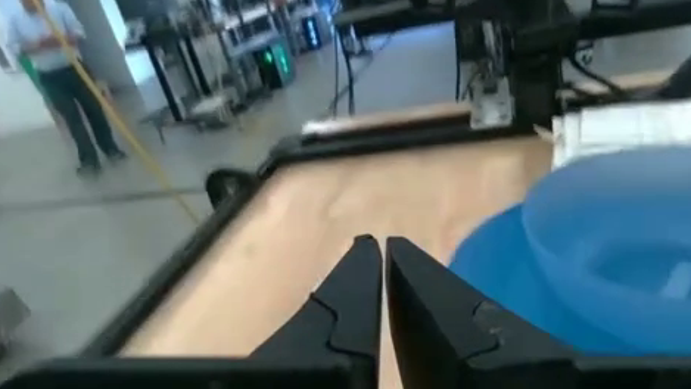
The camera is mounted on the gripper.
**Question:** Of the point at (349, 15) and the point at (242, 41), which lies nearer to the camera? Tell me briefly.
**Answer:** Should be the point at (349, 15).

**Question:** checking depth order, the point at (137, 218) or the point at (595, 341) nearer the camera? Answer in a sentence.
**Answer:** That would be the point at (595, 341).

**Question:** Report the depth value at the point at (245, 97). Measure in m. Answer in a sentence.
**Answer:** The depth is 4.59m.

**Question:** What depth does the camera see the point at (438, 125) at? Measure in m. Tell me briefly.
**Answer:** Around 0.66m.

